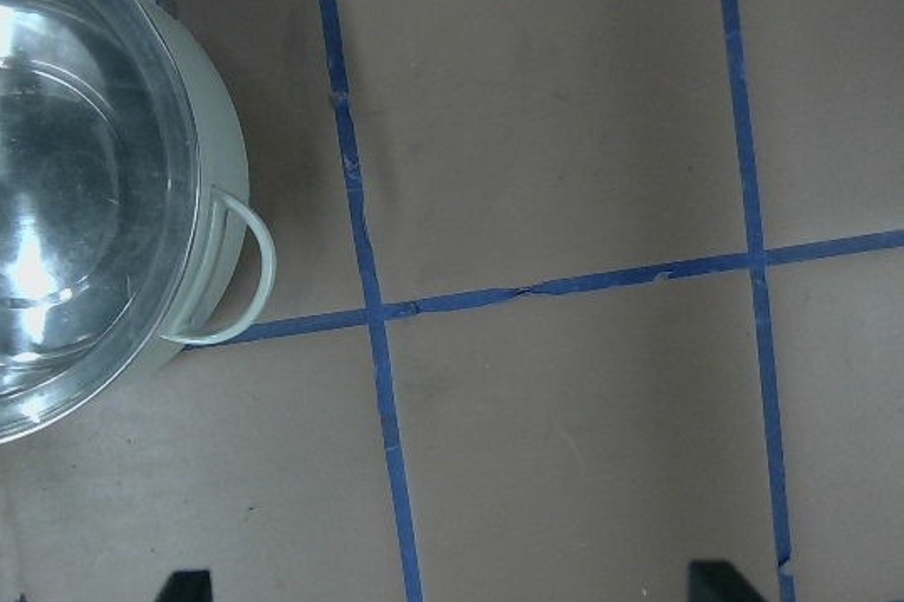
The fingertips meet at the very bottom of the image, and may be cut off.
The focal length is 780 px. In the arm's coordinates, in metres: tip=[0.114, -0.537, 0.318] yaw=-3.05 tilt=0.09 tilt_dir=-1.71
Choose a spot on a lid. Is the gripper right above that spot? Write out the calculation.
Lid: pixel (49, 233)
Going straight down, the gripper lands at: (399, 380)
Error right in the image ≈ -0.189 m
Error up in the image ≈ 0.093 m
Image right, in the arm's axes = (cos(yaw), sin(yaw)) = (cos(-3.05), sin(-3.05)) = (-0.996, -0.091)
Image up, in the arm's axes = (-sin(yaw), cos(yaw)) = (0.091, -0.996)
Move = error right · image right + error up · image up = -0.189 · (-0.996, -0.091) + 0.093 · (0.091, -0.996) = (0.197, -0.075) m
Target = tip + move = (0.114, -0.537) + (0.197, -0.075) = (0.311, -0.612) m
Distance to move = √(0.197² + (-0.075)²) = 0.211 m
Lined up (within 0.02 m)? 0.211 ≥ 0.02, so no
